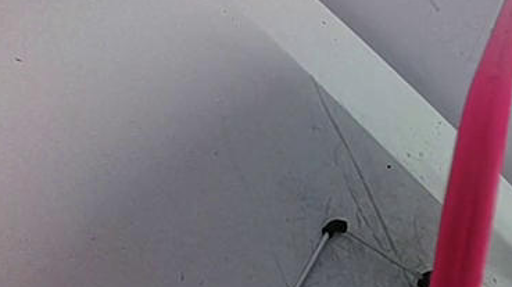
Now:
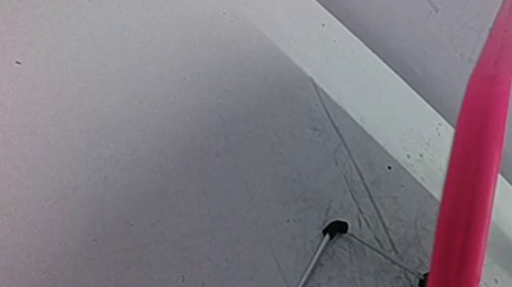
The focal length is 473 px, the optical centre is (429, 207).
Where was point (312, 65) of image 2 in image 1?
[313, 63]
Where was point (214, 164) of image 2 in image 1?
[213, 162]
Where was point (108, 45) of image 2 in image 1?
[108, 42]
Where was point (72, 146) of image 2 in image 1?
[72, 143]
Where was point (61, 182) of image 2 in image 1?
[61, 179]
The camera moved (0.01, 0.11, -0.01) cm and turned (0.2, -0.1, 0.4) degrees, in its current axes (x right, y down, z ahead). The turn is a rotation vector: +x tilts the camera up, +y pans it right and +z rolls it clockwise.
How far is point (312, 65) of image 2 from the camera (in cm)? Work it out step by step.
In image 1: (313, 63)
Lens distortion: too large to triangulate
Depth ≈ 55.0 cm
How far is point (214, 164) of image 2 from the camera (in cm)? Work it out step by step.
In image 1: (213, 162)
Lens distortion: too large to triangulate
Depth ≈ 36.1 cm
